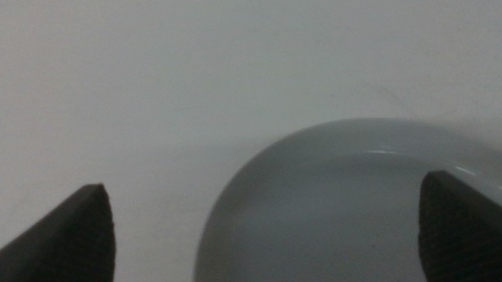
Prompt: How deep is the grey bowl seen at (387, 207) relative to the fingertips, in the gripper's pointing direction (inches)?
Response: 4.3 in

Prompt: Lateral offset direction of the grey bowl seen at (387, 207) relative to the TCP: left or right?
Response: right

